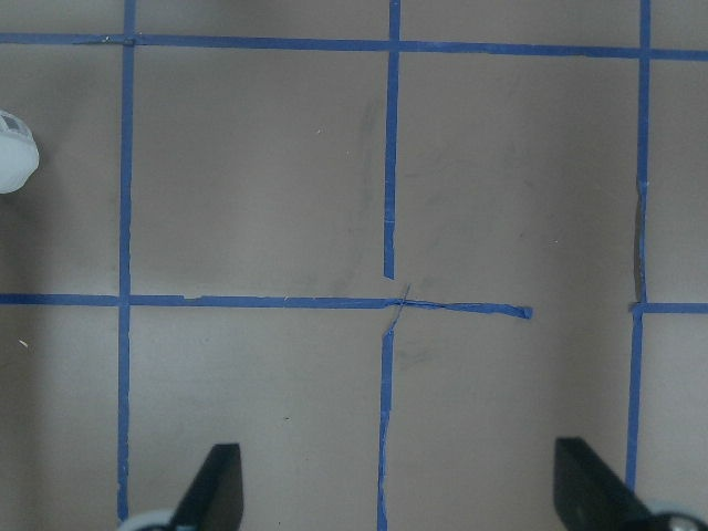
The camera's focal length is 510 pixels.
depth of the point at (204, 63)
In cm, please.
roughly 46.8 centimetres
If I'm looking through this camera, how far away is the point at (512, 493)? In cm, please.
roughly 48.4 centimetres
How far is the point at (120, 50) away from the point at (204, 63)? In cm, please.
roughly 7.7 centimetres
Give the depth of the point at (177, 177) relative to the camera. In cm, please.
roughly 46.9 centimetres
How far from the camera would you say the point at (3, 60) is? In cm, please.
roughly 46.2 centimetres
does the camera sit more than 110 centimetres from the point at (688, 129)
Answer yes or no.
no
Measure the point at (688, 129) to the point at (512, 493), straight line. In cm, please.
roughly 38.1 centimetres
